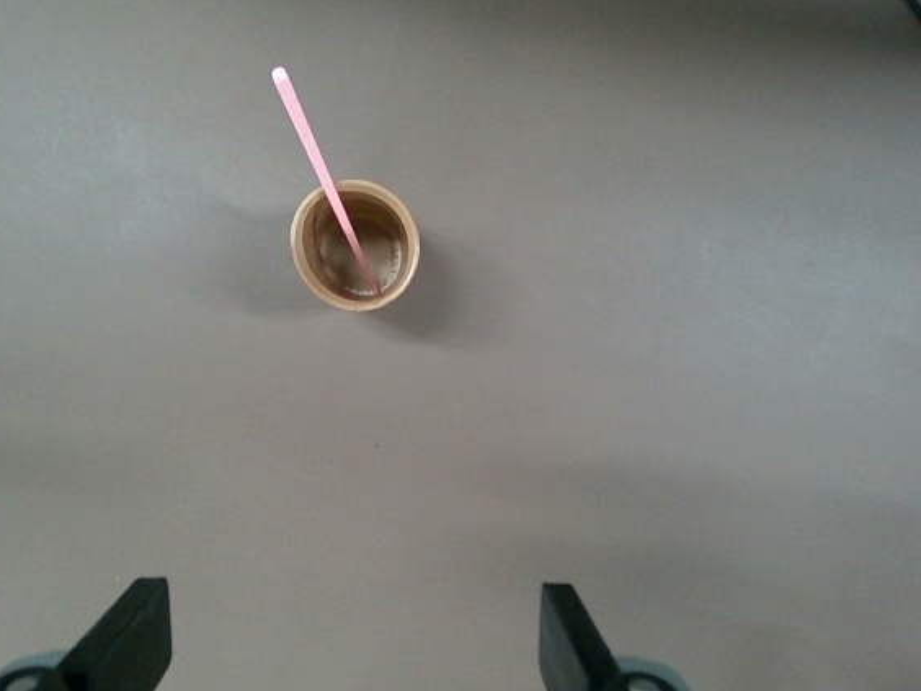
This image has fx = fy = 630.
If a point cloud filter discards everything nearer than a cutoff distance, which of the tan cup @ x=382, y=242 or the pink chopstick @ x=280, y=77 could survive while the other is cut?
The tan cup

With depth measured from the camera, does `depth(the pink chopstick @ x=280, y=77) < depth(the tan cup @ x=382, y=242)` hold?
Yes

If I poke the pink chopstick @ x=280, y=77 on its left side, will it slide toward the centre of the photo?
Yes

